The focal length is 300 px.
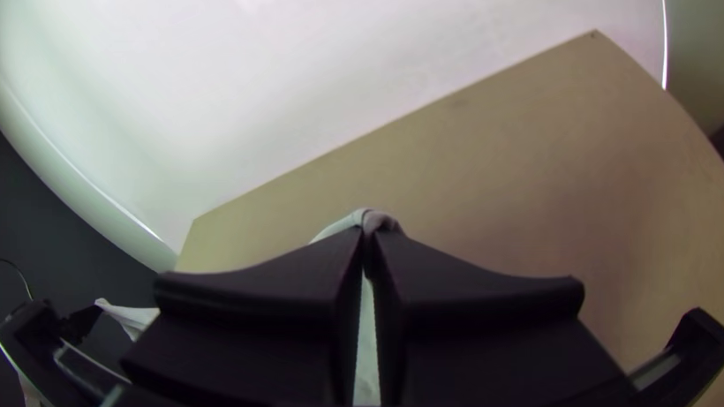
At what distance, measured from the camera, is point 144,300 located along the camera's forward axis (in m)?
1.410

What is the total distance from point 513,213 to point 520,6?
1.201ft

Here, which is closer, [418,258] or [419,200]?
[418,258]

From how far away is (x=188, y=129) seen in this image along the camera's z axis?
0.651 m

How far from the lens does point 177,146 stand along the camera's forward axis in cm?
69.9

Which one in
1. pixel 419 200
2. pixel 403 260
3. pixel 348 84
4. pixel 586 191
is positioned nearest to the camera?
pixel 403 260

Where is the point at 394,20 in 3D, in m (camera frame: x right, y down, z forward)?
(0.054, -0.304, 0.441)

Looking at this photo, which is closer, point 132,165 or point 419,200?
point 419,200

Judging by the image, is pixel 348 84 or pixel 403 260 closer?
pixel 403 260

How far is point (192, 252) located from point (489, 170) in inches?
32.52

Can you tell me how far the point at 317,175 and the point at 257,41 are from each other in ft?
0.974

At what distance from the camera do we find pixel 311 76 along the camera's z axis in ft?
1.746

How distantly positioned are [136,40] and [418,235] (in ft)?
2.274

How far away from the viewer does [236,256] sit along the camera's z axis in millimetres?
638

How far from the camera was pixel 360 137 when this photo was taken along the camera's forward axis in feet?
1.991

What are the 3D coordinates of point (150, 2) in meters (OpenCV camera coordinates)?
(-0.435, -0.378, 0.394)

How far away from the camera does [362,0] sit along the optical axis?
0.416 meters

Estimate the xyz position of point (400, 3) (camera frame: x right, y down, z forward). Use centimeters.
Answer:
(6.3, -32.4, 41.6)

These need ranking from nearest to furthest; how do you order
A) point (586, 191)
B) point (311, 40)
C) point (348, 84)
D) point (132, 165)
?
point (586, 191)
point (311, 40)
point (348, 84)
point (132, 165)

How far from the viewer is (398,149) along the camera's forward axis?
517 millimetres

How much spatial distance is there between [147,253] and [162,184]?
79.0 cm

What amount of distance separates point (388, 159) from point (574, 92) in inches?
12.93

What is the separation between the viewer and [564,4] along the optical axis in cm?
36.7
